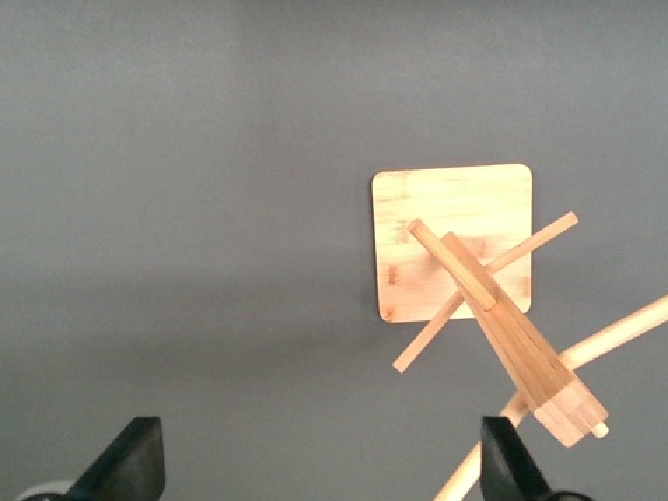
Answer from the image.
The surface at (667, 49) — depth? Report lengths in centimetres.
51.5
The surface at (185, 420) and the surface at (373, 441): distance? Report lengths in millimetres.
215
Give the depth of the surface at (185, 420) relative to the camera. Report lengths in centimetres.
62.1
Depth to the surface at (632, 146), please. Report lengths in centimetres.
53.6
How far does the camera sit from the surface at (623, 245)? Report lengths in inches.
22.0
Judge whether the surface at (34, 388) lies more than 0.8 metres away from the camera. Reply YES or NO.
NO
